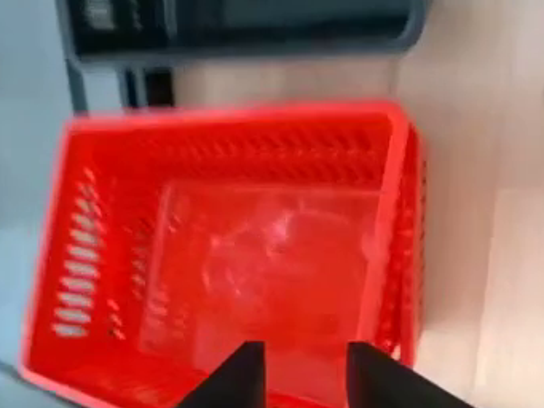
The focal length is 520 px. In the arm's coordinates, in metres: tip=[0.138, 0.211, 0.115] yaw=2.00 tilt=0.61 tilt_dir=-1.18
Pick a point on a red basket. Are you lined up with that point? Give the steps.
Red basket: at (233, 235)
Spot straight below the gripper: (466, 240)
Error right in the picture ≈ -0.095 m
Error up in the picture ≈ -0.006 m
Picture right, in the arm's axes = (cos(yaw), sin(yaw)) = (cos(2.00), sin(2.00)) = (-0.416, 0.909)
Picture up, in the arm's axes = (-sin(yaw), cos(yaw)) = (-0.909, -0.416)
Move = error right · picture right + error up · picture up = -0.095 · (-0.416, 0.909) + (-0.006) · (-0.909, -0.416) = (0.045, -0.084) m
New position = tip + move = (0.138, 0.211) + (0.045, -0.084) = (0.183, 0.127) m
Length of the move = √(0.045² + (-0.084)²) = 0.095 m
Lined up (within 0.02 m)? 0.095 ≥ 0.02, so no
